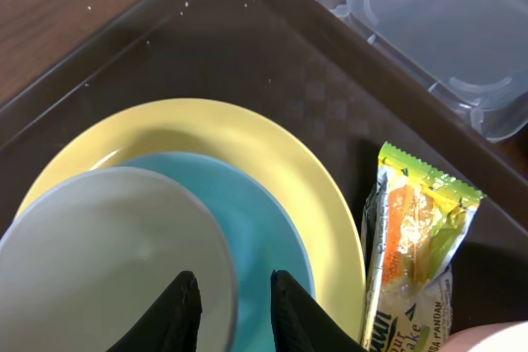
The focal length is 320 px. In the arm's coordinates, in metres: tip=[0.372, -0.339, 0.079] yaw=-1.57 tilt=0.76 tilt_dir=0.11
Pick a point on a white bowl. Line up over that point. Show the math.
White bowl: pixel (116, 229)
Going straight down, the gripper lands at: (241, 282)
Offset right in the picture ≈ -0.045 m
Offset up in the picture ≈ 0.020 m
Picture right, in the arm's axes = (cos(yaw), sin(yaw)) = (cos(-1.57), sin(-1.57)) = (0.001, -1.000)
Picture up, in the arm's axes = (-sin(yaw), cos(yaw)) = (1.000, 0.001)
Move = offset right · picture right + offset up · picture up = -0.045 · (0.001, -1.000) + 0.020 · (1.000, 0.001) = (0.020, 0.045) m
New position = tip + move = (0.372, -0.339) + (0.020, 0.045) = (0.392, -0.294) m
Length of the move = √(0.020² + 0.045²) = 0.049 m
Already lined up (within 0.02 m)? 0.049 ≥ 0.02, so no
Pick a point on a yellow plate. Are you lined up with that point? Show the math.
Yellow plate: pixel (213, 129)
Going straight down, the gripper lands at: (241, 282)
Offset right in the picture ≈ -0.016 m
Offset up in the picture ≈ 0.082 m
Picture right, in the arm's axes = (cos(yaw), sin(yaw)) = (cos(-1.57), sin(-1.57)) = (0.001, -1.000)
Picture up, in the arm's axes = (-sin(yaw), cos(yaw)) = (1.000, 0.001)
Move = offset right · picture right + offset up · picture up = -0.016 · (0.001, -1.000) + 0.082 · (1.000, 0.001) = (0.082, 0.016) m
New position = tip + move = (0.372, -0.339) + (0.082, 0.016) = (0.454, -0.323) m
Length of the move = √(0.082² + 0.016²) = 0.084 m
Lined up (within 0.02 m)? 0.084 ≥ 0.02, so no
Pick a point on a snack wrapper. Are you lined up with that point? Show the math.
Snack wrapper: pixel (421, 204)
Going straight down, the gripper lands at: (241, 282)
Offset right in the picture ≈ 0.089 m
Offset up in the picture ≈ 0.037 m
Picture right, in the arm's axes = (cos(yaw), sin(yaw)) = (cos(-1.57), sin(-1.57)) = (0.001, -1.000)
Picture up, in the arm's axes = (-sin(yaw), cos(yaw)) = (1.000, 0.001)
Move = offset right · picture right + offset up · picture up = 0.089 · (0.001, -1.000) + 0.037 · (1.000, 0.001) = (0.037, -0.089) m
New position = tip + move = (0.372, -0.339) + (0.037, -0.089) = (0.409, -0.428) m
Length of the move = √(0.037² + (-0.089)²) = 0.096 m
Lined up (within 0.02 m)? 0.096 ≥ 0.02, so no
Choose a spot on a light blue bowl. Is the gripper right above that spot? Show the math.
Light blue bowl: pixel (252, 218)
Going straight down, the gripper lands at: (241, 282)
Offset right in the picture ≈ 0.006 m
Offset up in the picture ≈ 0.028 m
Picture right, in the arm's axes = (cos(yaw), sin(yaw)) = (cos(-1.57), sin(-1.57)) = (0.001, -1.000)
Picture up, in the arm's axes = (-sin(yaw), cos(yaw)) = (1.000, 0.001)
Move = offset right · picture right + offset up · picture up = 0.006 · (0.001, -1.000) + 0.028 · (1.000, 0.001) = (0.028, -0.006) m
New position = tip + move = (0.372, -0.339) + (0.028, -0.006) = (0.400, -0.345) m
Length of the move = √(0.028² + (-0.006)²) = 0.029 m
Lined up (within 0.02 m)? 0.029 ≥ 0.02, so no
